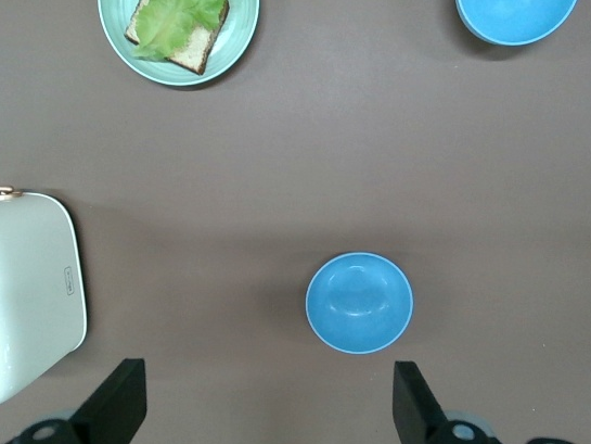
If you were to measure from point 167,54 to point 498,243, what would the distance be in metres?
0.489

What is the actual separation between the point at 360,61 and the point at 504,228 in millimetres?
287

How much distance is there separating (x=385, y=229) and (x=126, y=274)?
365 mm

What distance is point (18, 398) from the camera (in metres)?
0.644

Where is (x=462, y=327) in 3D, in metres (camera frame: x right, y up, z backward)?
(0.230, -0.145, -0.579)

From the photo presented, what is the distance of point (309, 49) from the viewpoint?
0.522 metres

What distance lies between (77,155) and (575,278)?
0.689 m

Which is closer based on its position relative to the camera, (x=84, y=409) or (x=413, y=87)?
(x=84, y=409)

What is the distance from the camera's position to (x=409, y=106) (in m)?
0.528

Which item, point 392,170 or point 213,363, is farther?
point 213,363

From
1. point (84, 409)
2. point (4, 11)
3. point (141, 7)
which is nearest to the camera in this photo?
point (84, 409)

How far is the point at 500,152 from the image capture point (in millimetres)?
531

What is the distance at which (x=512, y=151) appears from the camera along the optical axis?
53.0 cm

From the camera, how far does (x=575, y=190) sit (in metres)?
0.534

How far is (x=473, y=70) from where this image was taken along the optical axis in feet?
1.688

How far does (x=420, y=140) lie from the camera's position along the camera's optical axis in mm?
535

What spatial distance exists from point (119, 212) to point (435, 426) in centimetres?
54.5

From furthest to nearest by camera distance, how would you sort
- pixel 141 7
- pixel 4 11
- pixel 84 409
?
pixel 4 11 → pixel 141 7 → pixel 84 409

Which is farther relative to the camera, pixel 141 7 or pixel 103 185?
pixel 103 185

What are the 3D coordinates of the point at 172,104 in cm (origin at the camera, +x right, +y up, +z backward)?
(-16.0, 15.3, -54.5)

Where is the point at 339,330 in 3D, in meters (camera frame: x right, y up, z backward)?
(0.059, -0.144, -0.563)

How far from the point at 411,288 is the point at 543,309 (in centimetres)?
19.6

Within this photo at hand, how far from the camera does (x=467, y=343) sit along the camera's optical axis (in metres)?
0.583
